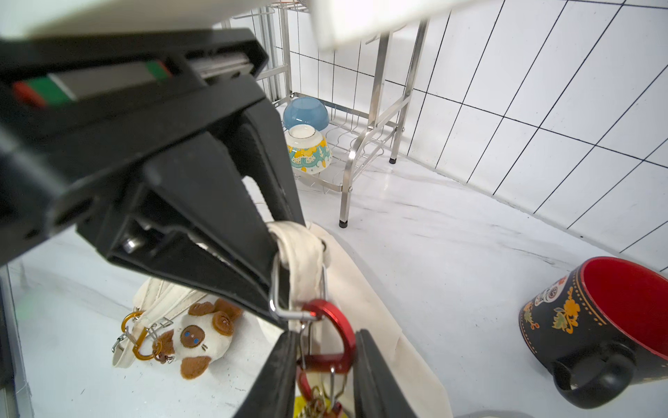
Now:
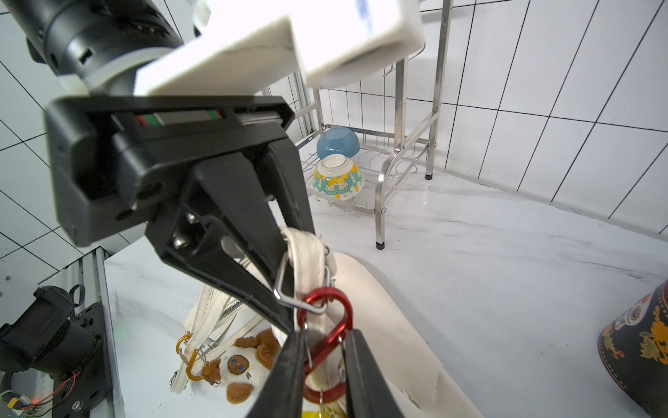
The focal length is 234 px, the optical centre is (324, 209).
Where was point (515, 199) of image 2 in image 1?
[465, 190]
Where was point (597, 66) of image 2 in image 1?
[549, 75]
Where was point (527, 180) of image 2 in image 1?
[476, 173]
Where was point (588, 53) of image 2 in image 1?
[544, 61]
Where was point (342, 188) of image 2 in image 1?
[309, 162]
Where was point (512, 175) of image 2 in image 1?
[464, 167]
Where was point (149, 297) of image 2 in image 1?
[69, 268]
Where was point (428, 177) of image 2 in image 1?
[392, 161]
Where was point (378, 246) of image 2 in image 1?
[341, 224]
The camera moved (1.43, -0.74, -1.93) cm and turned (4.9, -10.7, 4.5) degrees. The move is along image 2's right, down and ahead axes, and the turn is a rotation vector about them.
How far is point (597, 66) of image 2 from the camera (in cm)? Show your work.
Match in image 1: (549, 75)
Lens distortion: small, but non-square pixels can throw off triangulation
Depth ≈ 33.6 cm
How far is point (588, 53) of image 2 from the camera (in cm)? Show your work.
Match in image 1: (544, 61)
Lens distortion: small, but non-square pixels can throw off triangulation
Depth ≈ 33.7 cm
